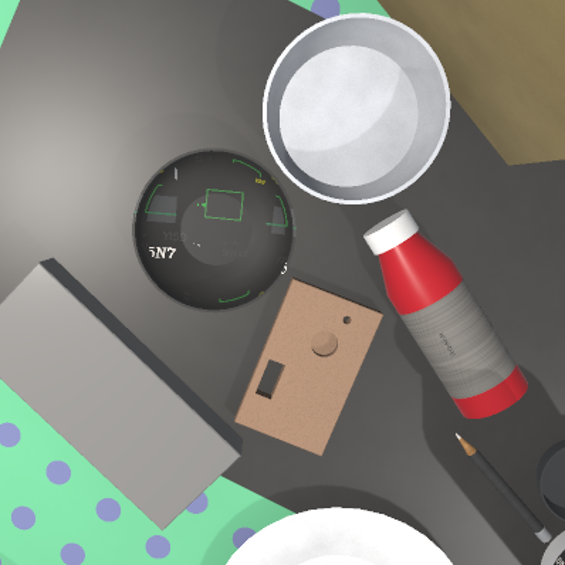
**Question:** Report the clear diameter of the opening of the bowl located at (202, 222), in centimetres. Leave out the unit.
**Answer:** 9.6

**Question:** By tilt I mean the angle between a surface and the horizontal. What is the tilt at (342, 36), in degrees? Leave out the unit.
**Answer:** 76

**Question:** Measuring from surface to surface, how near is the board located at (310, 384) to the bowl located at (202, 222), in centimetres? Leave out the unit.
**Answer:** 1.1

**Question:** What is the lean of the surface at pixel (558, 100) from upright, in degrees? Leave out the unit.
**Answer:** 0

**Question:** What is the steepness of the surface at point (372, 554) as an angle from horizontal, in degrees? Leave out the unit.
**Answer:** 23

